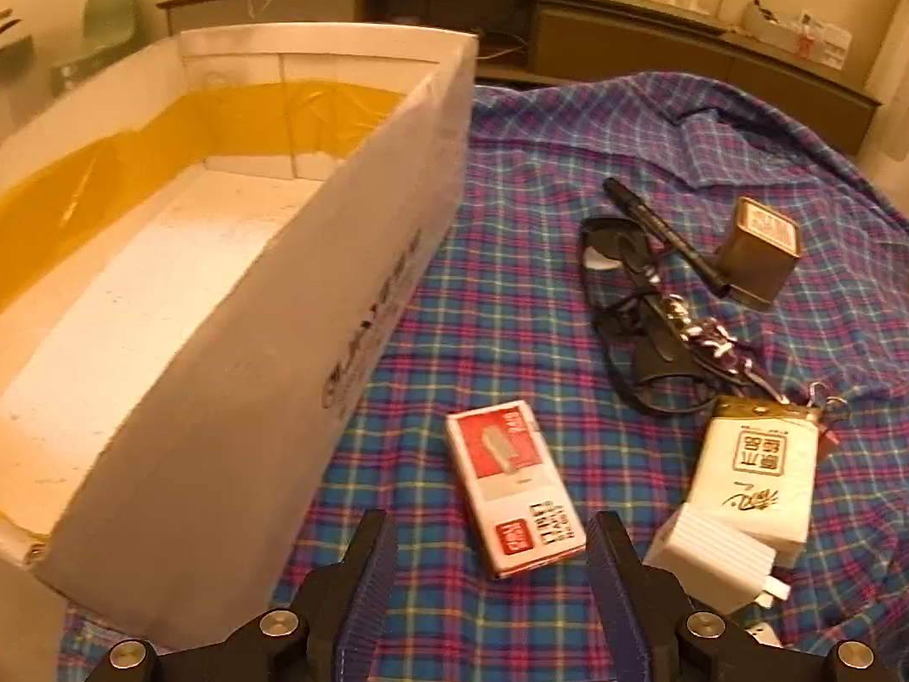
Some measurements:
For the white charger to come early in a sideways sweep across the picture, which side should the sweep start on, right or left?
=> Right.
If this photo were placed immediately to the right of another photo, would the cream packet near (753, 471) be closer to the join than to this photo's outer edge?
=> No.
Pulling the white charger toward the side edge of the photo it's farthest from: right or left?
=> Left.
